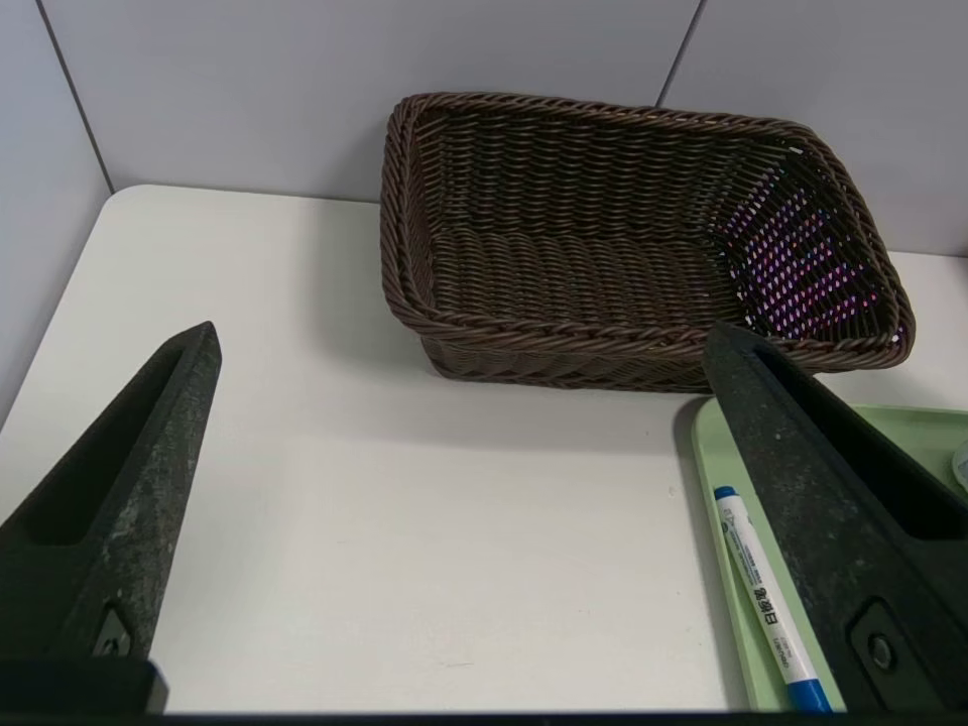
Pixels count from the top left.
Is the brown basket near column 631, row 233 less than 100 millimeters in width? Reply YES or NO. NO
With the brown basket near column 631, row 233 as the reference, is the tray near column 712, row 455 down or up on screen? down
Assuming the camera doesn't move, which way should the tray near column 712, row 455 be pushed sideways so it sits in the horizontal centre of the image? left
